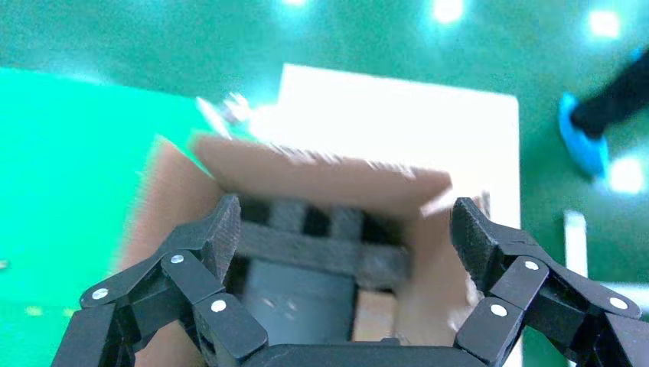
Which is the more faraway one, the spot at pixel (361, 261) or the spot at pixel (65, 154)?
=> The spot at pixel (65, 154)
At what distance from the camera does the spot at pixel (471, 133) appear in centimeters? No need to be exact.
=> Roughly 53 cm
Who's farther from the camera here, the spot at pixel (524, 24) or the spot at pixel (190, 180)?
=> The spot at pixel (524, 24)
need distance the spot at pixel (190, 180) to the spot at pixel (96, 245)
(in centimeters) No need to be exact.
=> Roughly 26 cm
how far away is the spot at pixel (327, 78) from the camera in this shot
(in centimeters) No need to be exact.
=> Roughly 53 cm
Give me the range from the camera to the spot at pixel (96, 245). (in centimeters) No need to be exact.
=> Roughly 47 cm
